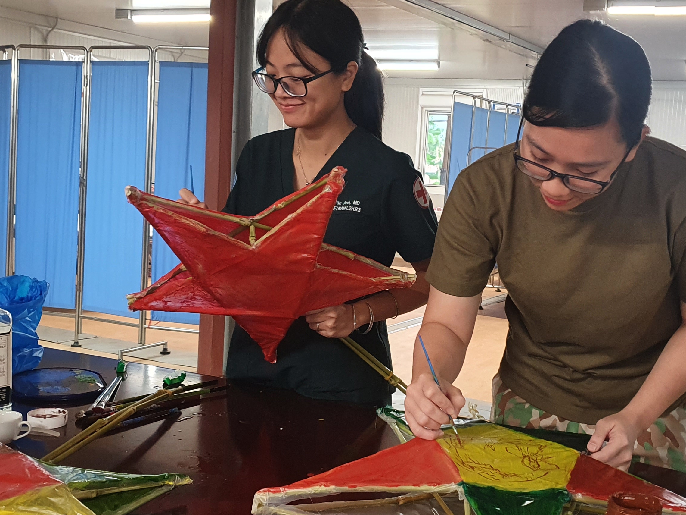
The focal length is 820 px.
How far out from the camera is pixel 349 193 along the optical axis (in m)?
1.76

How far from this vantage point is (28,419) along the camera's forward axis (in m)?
1.41

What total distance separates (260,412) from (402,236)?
50 centimetres

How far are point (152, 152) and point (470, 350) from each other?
2.68 m

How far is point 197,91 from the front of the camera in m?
5.04

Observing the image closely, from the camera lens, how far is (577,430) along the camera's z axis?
1457 millimetres

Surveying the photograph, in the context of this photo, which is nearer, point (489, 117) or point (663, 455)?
point (663, 455)

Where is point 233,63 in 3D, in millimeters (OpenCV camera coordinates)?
(-516, -929, 3988)

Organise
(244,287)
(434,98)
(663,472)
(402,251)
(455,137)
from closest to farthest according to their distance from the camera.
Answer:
1. (663,472)
2. (244,287)
3. (402,251)
4. (455,137)
5. (434,98)

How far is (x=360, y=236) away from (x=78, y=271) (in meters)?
4.13

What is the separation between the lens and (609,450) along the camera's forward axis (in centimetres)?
114

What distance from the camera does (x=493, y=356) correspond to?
594 centimetres

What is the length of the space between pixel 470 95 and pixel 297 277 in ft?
21.4

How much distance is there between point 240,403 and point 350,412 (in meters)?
0.21

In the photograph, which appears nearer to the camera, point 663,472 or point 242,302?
point 663,472

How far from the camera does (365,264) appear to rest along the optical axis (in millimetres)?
1542

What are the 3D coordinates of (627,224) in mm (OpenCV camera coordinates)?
(484, -55, 1348)

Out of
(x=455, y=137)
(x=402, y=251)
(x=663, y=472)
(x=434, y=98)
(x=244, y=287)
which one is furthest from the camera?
(x=434, y=98)

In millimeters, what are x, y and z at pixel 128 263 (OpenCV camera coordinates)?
(-1386, 40, 5493)

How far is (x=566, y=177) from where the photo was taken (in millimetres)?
1207

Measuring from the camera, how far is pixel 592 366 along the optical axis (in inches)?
56.3

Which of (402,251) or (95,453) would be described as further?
(402,251)

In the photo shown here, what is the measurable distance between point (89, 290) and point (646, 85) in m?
4.97
